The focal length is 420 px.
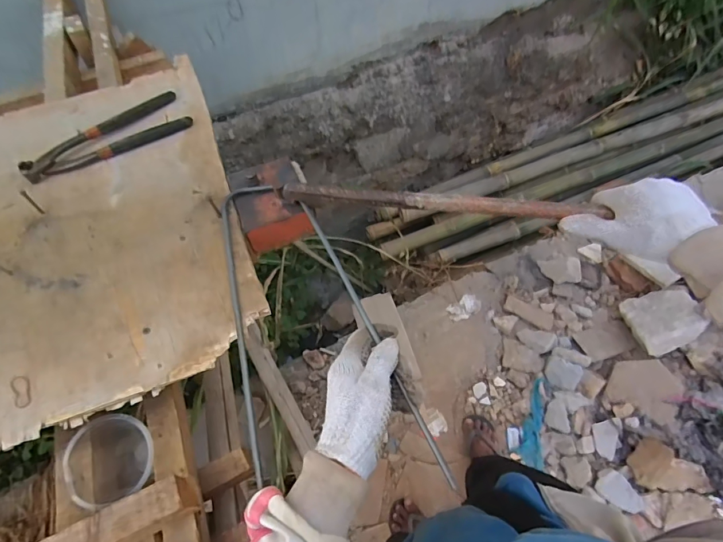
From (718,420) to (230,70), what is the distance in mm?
1795

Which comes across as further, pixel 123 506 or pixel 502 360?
pixel 502 360

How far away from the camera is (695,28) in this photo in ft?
5.443

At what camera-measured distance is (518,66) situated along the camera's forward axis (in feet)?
5.649

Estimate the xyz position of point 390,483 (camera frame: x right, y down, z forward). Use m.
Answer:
(0.091, 0.659, 1.312)

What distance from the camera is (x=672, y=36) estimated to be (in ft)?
5.628

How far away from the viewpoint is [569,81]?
1.854m

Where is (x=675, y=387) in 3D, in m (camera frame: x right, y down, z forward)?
(0.958, 0.354, 1.290)

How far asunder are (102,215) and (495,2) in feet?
5.075

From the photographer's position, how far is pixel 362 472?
14.84 inches

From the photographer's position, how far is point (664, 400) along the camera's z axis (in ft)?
4.235

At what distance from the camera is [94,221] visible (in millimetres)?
539

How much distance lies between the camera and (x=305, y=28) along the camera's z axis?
4.256 feet

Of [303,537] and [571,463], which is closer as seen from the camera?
[303,537]

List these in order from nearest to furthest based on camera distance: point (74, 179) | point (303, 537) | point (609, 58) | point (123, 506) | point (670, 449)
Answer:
1. point (303, 537)
2. point (123, 506)
3. point (74, 179)
4. point (670, 449)
5. point (609, 58)

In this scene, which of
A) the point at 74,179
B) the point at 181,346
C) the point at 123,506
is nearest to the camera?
the point at 123,506

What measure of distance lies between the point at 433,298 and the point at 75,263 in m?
1.258

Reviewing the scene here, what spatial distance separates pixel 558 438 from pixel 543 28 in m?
1.527

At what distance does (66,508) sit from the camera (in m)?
0.437

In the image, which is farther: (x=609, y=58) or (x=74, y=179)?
(x=609, y=58)

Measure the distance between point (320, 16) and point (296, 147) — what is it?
1.462 ft

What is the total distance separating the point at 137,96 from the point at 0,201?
0.240 meters

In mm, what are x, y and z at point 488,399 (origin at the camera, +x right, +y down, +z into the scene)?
(424, 429, 1416)
